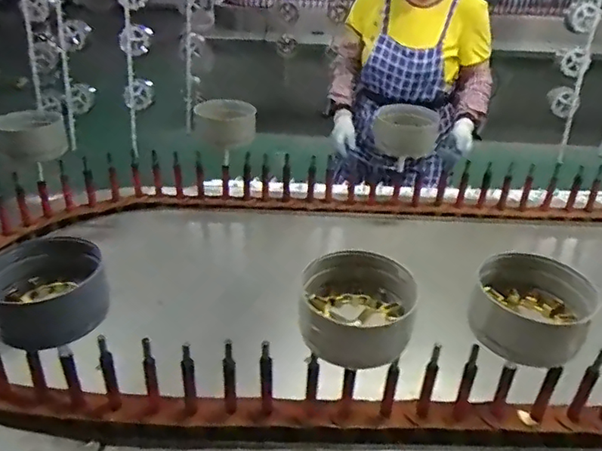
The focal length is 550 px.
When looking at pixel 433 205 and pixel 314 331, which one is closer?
pixel 314 331

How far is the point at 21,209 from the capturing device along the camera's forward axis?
45.34 inches

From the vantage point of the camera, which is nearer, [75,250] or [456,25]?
[75,250]

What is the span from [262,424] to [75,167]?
76.5 centimetres

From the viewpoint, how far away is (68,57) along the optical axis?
228.0 cm

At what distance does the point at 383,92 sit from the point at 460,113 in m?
0.265

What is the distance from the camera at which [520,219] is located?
1.354 m

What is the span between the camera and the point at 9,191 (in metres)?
1.122

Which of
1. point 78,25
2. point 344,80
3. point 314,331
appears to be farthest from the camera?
point 78,25

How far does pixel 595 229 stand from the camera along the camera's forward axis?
1.352 meters

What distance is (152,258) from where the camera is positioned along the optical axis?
3.992 feet

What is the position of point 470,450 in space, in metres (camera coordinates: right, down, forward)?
(0.233, 0.311, 0.761)

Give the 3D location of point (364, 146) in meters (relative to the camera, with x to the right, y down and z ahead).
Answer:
(0.233, -0.291, 2.027)

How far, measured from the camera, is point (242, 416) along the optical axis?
75.3 centimetres

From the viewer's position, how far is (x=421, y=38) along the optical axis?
1791 millimetres

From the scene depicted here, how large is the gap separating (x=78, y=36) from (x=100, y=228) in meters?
1.424

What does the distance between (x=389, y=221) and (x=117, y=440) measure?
0.781 m

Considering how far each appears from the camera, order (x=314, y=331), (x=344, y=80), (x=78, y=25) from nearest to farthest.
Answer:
1. (x=314, y=331)
2. (x=344, y=80)
3. (x=78, y=25)

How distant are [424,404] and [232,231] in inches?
26.84

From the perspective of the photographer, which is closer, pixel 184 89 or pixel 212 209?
pixel 212 209

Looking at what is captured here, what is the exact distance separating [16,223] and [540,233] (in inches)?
47.42

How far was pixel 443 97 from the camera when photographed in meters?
1.832

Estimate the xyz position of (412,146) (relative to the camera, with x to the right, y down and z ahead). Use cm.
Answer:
(24.5, -17.4, 121.4)
